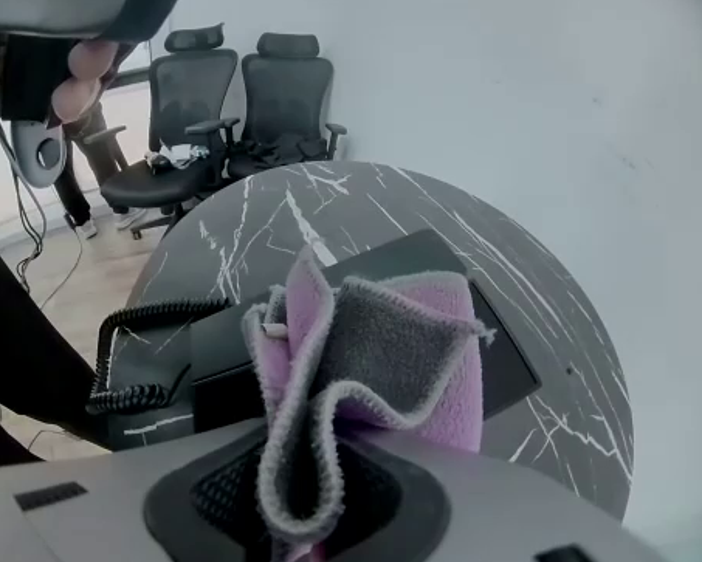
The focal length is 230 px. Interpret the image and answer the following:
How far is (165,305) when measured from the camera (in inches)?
6.36

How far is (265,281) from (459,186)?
2.475ft

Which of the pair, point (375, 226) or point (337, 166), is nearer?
point (375, 226)

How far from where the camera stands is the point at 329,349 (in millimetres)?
97

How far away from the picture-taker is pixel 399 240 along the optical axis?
0.161m

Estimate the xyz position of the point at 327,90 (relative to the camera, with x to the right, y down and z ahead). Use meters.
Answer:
(-0.093, -1.220, 1.300)

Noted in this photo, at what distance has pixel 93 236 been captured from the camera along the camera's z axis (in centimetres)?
103.6

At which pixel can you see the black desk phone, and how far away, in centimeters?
(426,262), 15.0 centimeters

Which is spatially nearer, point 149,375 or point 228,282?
point 149,375

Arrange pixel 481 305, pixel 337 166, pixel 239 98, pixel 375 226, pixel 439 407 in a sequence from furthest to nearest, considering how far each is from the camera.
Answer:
pixel 239 98, pixel 337 166, pixel 375 226, pixel 481 305, pixel 439 407

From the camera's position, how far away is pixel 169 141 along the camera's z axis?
0.984 m

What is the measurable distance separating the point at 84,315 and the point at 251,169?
116.2 centimetres

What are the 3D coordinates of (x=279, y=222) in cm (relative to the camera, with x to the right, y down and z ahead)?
(-9.4, -8.1, 30.4)

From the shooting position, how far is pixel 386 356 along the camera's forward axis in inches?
3.84

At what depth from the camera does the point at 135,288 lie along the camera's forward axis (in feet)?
0.581

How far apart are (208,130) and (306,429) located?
1.095 meters

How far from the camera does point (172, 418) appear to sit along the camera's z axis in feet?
0.387

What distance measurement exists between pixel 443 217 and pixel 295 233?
0.292 m
